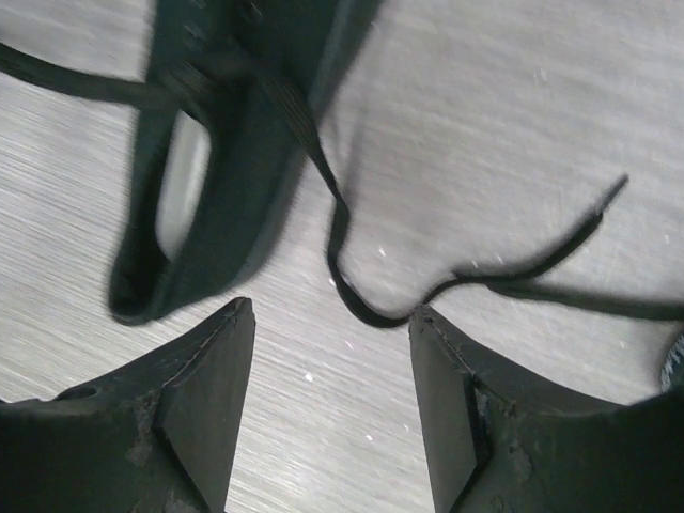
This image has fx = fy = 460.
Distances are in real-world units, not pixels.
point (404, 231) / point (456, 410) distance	14.2 cm
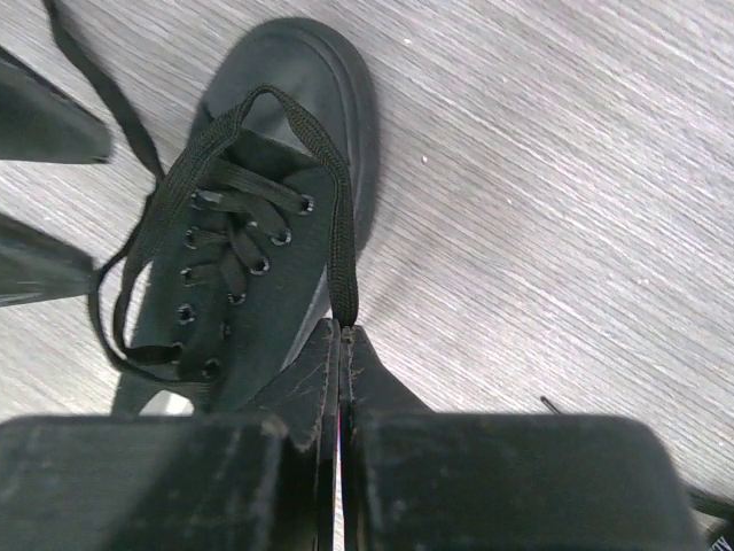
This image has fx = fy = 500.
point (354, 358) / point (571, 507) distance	7.9 cm
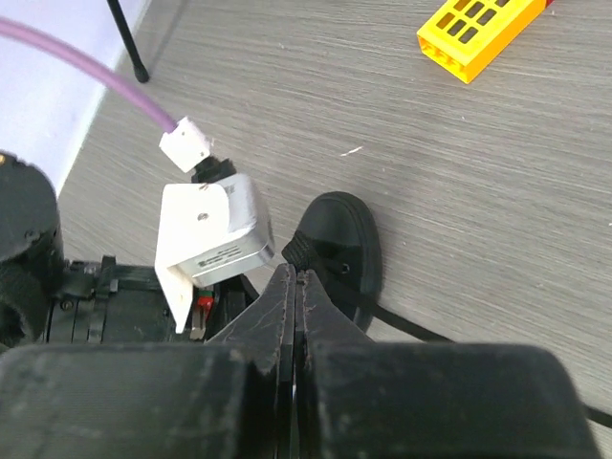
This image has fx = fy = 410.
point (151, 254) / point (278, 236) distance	18.0 cm
